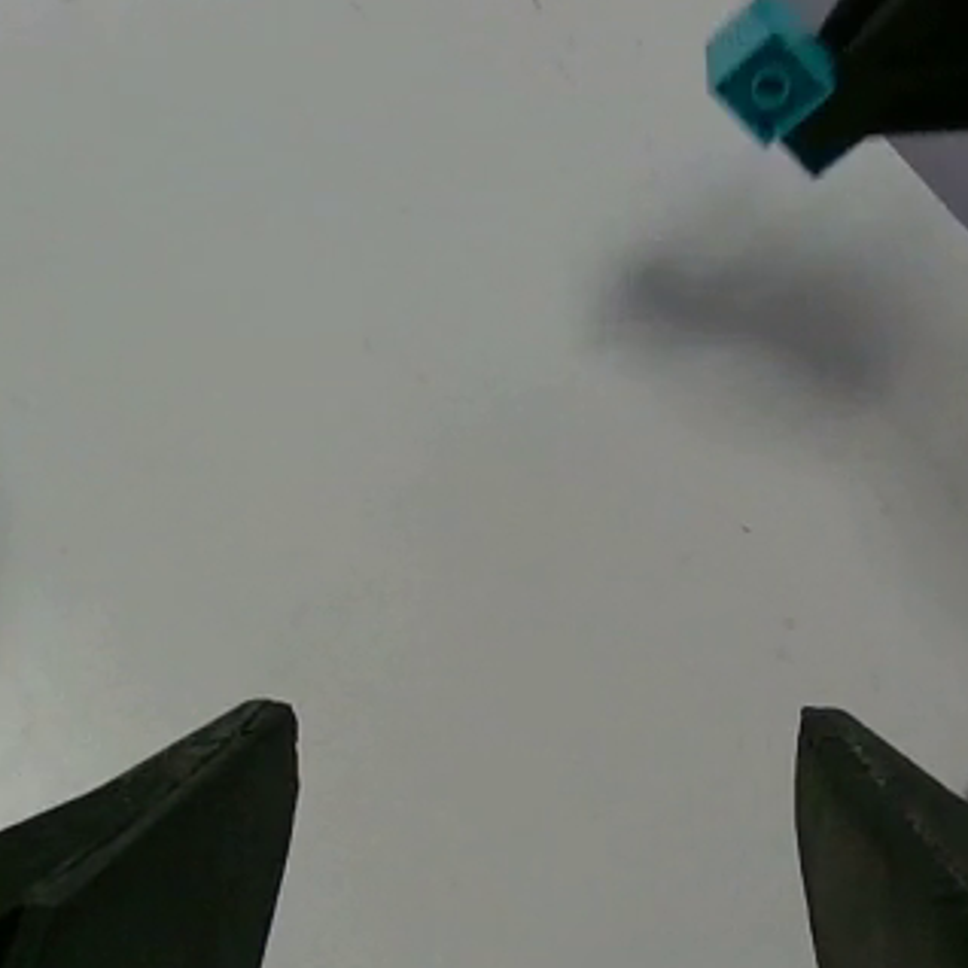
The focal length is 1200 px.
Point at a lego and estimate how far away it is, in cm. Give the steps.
Location: (771, 71)
Opposite edges: (726, 25), (812, 111)
Size in pixels = √((812 − 726)² + (111 − 25)²) = 122 px
True size ≈ 4.5 cm
Depth = focal length × true size / size in pixels = 1200 × 4.5 / 122 = 44.3 cm
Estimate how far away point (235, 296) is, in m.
0.433
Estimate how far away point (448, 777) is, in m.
0.396
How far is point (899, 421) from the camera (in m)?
0.594
